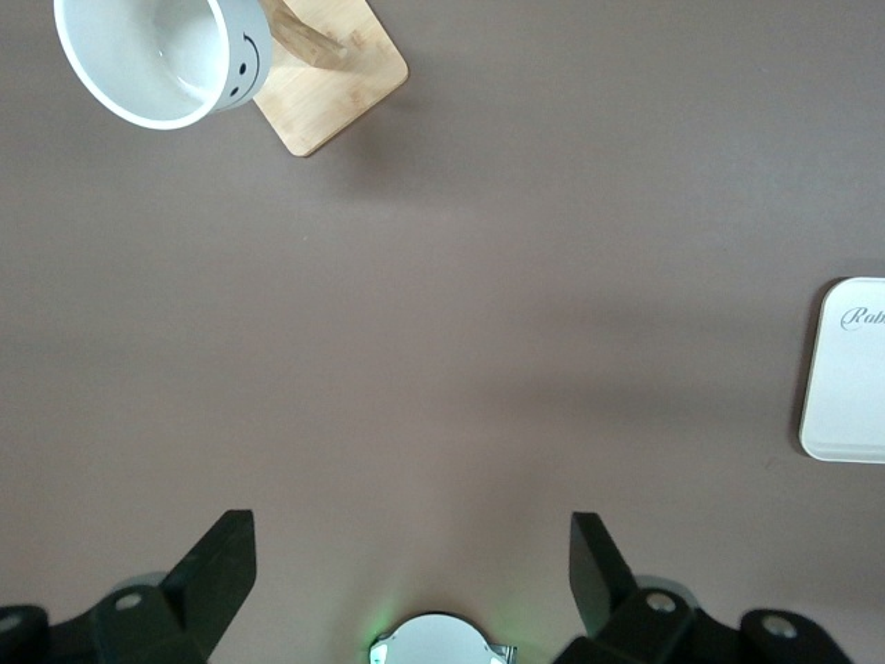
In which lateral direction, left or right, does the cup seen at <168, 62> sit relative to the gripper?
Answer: The answer is left.
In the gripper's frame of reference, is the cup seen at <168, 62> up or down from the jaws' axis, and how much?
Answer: It's 23.3 centimeters up.
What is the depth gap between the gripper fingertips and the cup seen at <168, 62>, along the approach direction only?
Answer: Estimated 22.1 centimeters.
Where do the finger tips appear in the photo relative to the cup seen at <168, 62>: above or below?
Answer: The finger tips appear below the cup seen at <168, 62> in the photo.
